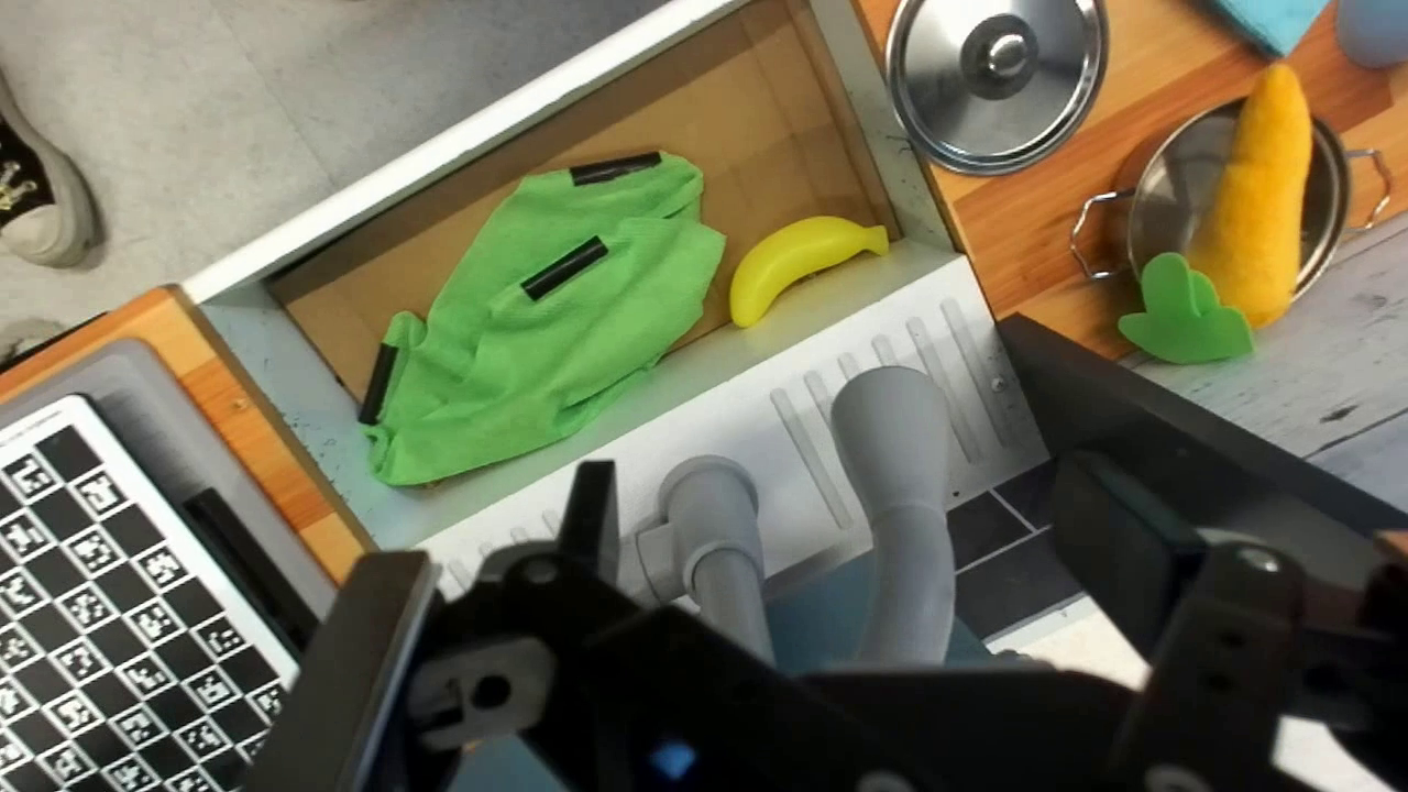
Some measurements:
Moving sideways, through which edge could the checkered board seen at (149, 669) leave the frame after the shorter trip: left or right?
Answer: left
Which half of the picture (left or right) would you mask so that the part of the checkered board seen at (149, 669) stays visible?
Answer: right
